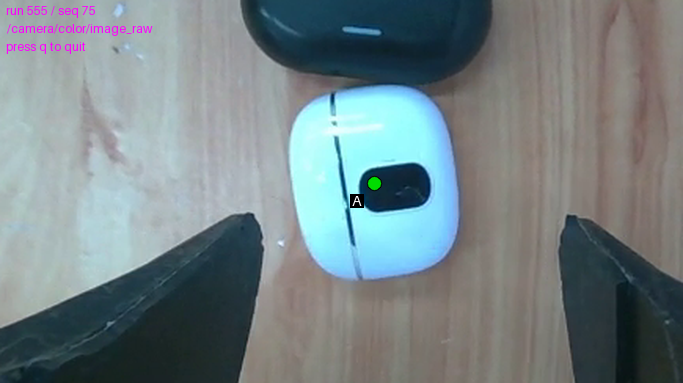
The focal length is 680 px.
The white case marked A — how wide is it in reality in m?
0.044
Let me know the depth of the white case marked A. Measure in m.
0.180
